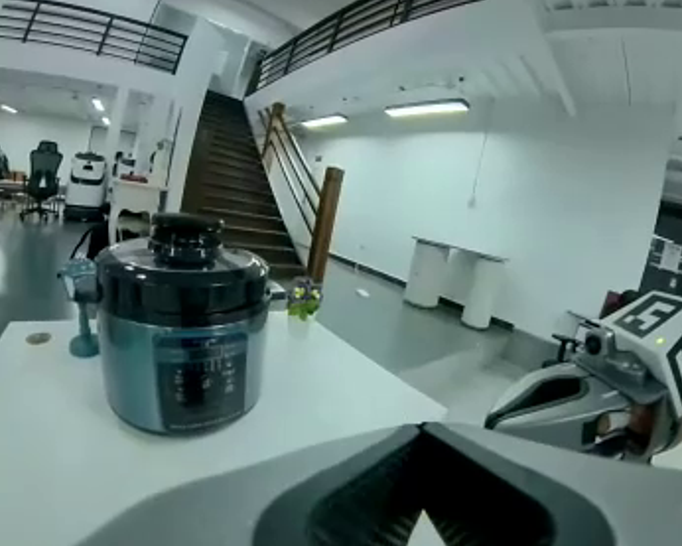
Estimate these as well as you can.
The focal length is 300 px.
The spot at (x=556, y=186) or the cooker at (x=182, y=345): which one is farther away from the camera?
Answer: the spot at (x=556, y=186)
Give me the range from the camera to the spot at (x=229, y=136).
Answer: roughly 463.8cm
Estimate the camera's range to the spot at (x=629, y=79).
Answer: roughly 154.1cm
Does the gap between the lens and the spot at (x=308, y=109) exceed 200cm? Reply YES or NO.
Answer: YES
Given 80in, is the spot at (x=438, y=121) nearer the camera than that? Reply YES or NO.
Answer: NO
